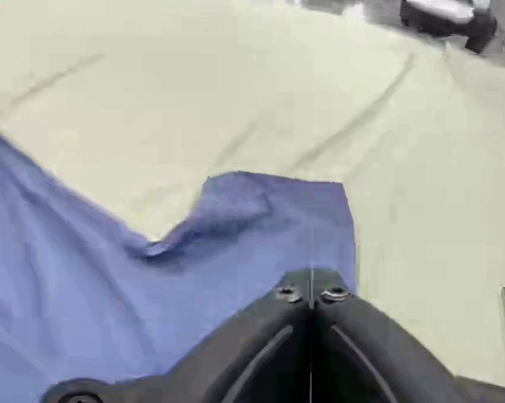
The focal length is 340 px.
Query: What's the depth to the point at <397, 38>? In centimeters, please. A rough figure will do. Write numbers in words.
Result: Seventy-four centimetres
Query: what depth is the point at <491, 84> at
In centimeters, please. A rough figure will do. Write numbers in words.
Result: Sixty-one centimetres
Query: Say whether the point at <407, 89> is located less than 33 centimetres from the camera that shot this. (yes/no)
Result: No
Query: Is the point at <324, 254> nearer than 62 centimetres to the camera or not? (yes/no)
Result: Yes
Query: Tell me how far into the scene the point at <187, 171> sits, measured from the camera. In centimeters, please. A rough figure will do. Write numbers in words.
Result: Thirty-eight centimetres
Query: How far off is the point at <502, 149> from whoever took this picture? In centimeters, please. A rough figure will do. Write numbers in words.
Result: Forty-five centimetres
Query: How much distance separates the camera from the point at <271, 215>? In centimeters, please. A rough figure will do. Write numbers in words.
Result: Thirty-four centimetres
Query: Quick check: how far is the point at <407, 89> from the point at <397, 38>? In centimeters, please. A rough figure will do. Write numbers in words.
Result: Thirty centimetres
